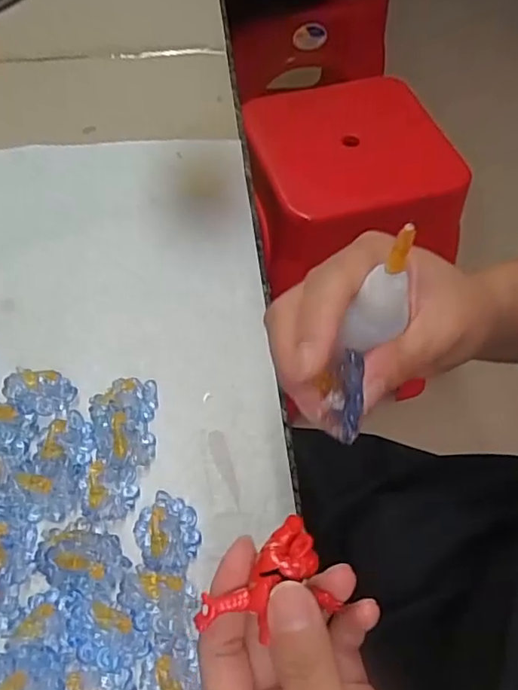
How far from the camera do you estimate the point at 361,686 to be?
0.186m

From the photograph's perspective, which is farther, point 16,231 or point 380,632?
point 16,231

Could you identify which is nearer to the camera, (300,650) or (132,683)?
(300,650)

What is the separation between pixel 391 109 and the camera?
94.8 centimetres

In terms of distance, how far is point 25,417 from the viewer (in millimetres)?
283

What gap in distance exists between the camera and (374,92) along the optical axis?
3.094 feet

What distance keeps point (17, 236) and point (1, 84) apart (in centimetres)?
19.0

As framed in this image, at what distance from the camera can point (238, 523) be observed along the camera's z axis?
0.856 ft

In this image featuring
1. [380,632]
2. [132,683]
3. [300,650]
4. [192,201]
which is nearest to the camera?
[300,650]

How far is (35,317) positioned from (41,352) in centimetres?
2.7

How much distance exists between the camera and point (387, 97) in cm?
94.2

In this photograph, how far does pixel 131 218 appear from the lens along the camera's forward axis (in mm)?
378

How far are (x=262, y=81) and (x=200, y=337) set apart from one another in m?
0.942

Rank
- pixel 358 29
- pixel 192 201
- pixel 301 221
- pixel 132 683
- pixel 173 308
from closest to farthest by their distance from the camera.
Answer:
pixel 132 683, pixel 173 308, pixel 192 201, pixel 301 221, pixel 358 29

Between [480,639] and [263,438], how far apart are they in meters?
0.159

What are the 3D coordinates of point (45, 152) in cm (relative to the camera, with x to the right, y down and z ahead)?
(-15.6, -13.5, 41.5)

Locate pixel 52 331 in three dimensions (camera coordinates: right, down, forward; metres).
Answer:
(-0.124, -0.006, 0.325)

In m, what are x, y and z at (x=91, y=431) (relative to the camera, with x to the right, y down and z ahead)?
(-0.091, 0.048, 0.285)

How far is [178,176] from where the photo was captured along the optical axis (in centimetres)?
40.8

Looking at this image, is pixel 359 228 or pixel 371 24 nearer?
pixel 359 228

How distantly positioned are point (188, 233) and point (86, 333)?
101mm

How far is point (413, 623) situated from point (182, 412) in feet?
0.586

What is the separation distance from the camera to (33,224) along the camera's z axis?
1.234 feet
